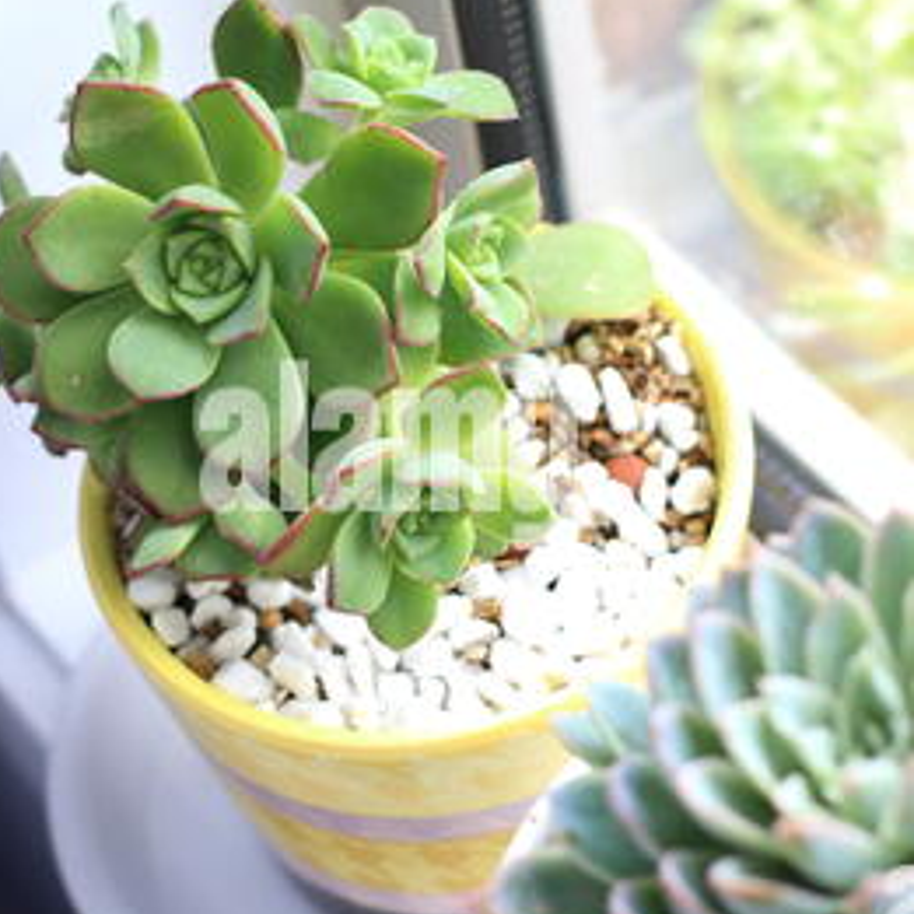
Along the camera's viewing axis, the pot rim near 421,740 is 556 mm out.
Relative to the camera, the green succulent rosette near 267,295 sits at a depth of 539 mm.
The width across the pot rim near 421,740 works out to 110 mm.
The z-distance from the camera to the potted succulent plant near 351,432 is 562 mm.
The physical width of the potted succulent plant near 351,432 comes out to 109 mm.
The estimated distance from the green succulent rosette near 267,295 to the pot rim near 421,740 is 80 mm.
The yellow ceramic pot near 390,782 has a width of 101 mm.
